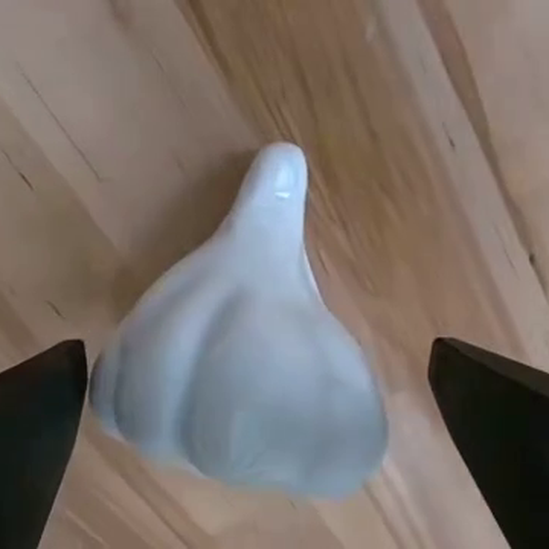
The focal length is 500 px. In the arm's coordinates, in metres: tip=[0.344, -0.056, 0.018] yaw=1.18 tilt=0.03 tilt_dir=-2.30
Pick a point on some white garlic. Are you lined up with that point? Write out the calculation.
White garlic: pixel (243, 382)
Spot straight below the gripper: (269, 359)
Error right in the picture ≈ -0.006 m
Error up in the picture ≈ 0.000 m
Picture right, in the arm's axes = (cos(yaw), sin(yaw)) = (cos(1.18), sin(1.18)) = (0.381, 0.925)
Picture up, in the arm's axes = (-sin(yaw), cos(yaw)) = (-0.925, 0.381)
Move = error right × picture right + error up × picture up = -0.006 × (0.381, 0.925) + 0.000 × (-0.925, 0.381) = (-0.002, -0.006) m
New position = tip + move = (0.344, -0.056) + (-0.002, -0.006) = (0.342, -0.062) m
Distance to move = √((-0.002)² + (-0.006)²) = 0.006 m
Lined up (within 0.02 m)? 0.006 < 0.02, so yes
